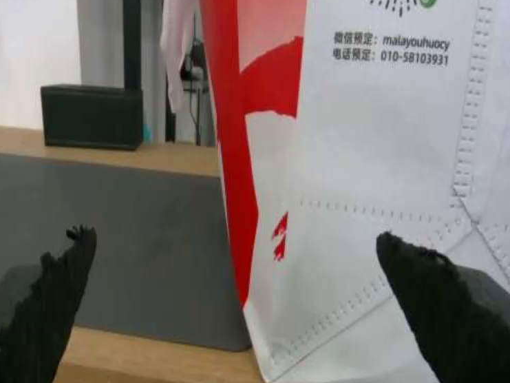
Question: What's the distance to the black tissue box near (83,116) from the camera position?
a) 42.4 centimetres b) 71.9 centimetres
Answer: b

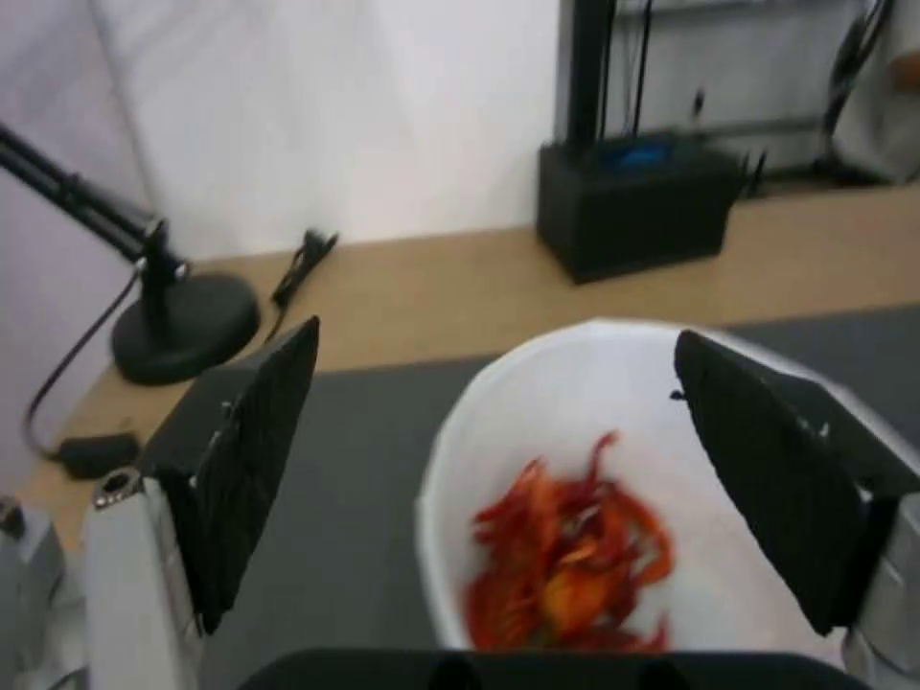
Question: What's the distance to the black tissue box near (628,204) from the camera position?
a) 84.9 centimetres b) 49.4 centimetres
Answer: b

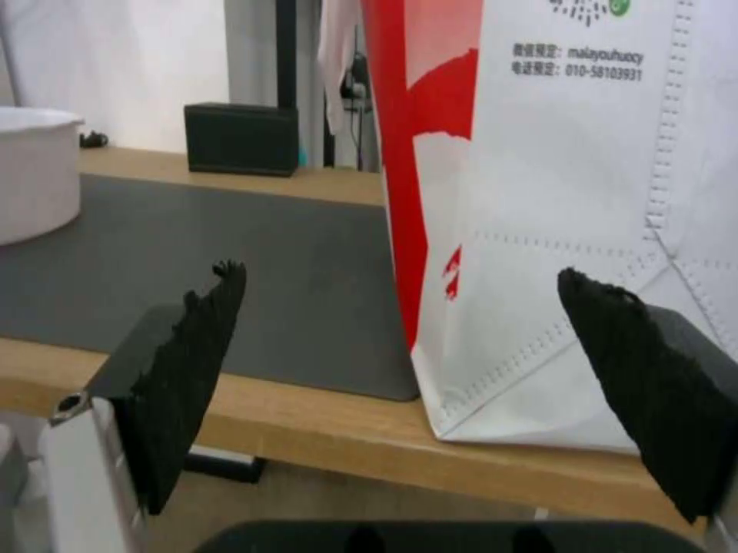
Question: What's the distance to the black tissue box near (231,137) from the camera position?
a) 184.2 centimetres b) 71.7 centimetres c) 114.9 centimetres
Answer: b

